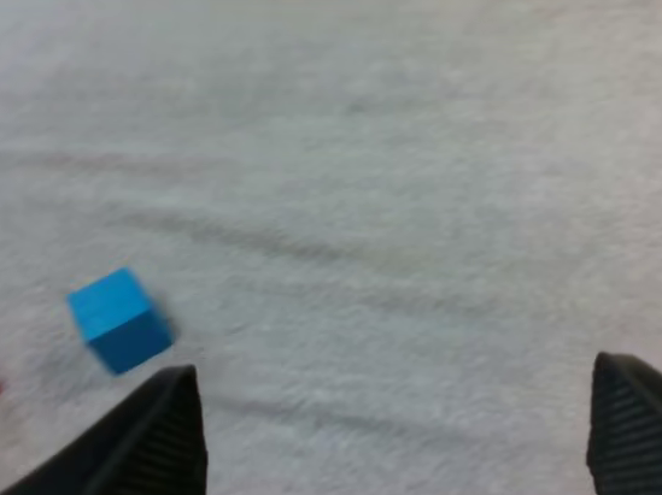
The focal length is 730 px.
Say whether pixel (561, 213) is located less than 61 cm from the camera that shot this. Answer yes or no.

Yes

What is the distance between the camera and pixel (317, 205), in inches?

19.5 in

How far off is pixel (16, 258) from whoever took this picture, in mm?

510 mm

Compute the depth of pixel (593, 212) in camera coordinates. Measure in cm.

45.1 cm

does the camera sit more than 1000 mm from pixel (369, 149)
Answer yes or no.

No

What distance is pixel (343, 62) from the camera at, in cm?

59.3 cm

